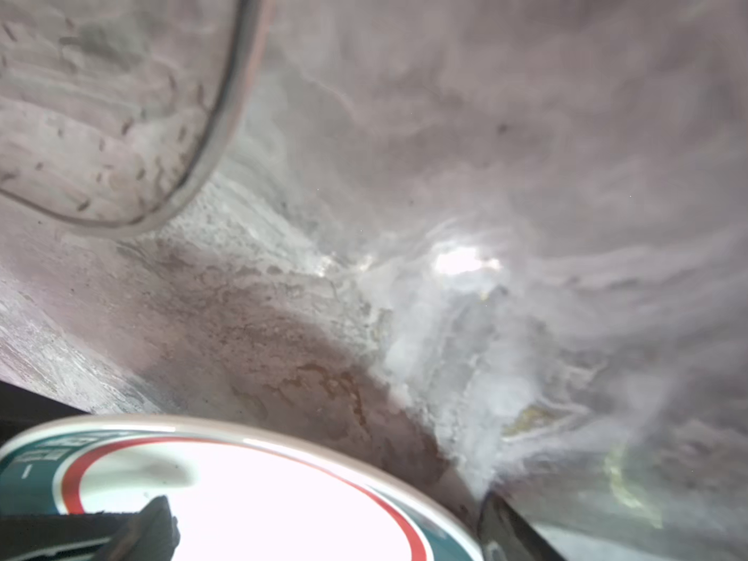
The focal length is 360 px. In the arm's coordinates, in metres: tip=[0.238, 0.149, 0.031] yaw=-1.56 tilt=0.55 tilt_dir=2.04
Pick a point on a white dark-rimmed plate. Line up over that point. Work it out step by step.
White dark-rimmed plate: at (318, 551)
Where the gripper would land: (356, 441)
Error right in the image ~ -0.002 m
Error up in the image ~ -0.043 m
Image right, in the arm's axes = (cos(yaw), sin(yaw)) = (cos(-1.56), sin(-1.56)) = (0.011, -1.000)
Image up, in the arm's axes = (-sin(yaw), cos(yaw)) = (1.000, 0.011)
Move = error right * image right + error up * image up = -0.002 * (0.011, -1.000) + (-0.043) * (1.000, 0.011) = (-0.043, 0.002) m
Target = tip + move = (0.238, 0.149) + (-0.043, 0.002) = (0.195, 0.151) m
Distance to move = sqrt((-0.043)**2 + 0.002**2) = 0.043 m
Lined up to begin with (within 0.02 m)? 0.043 >= 0.02, so no
